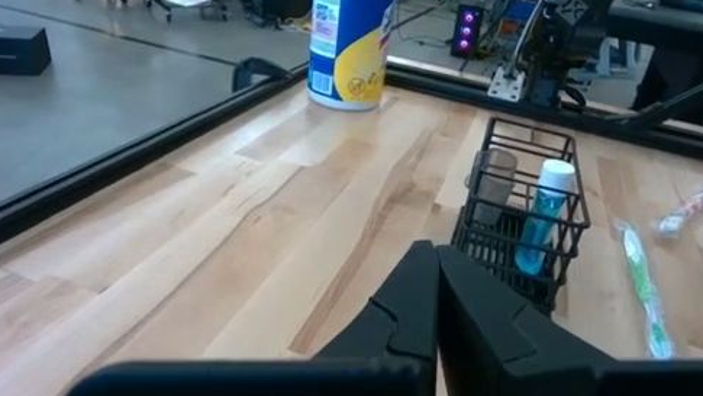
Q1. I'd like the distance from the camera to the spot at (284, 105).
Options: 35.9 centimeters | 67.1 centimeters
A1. 67.1 centimeters

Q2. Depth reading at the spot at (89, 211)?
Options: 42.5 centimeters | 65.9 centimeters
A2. 42.5 centimeters

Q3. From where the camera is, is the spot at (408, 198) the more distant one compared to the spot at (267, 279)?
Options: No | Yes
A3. Yes

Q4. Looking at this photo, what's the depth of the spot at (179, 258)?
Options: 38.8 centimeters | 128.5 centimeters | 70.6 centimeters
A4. 38.8 centimeters

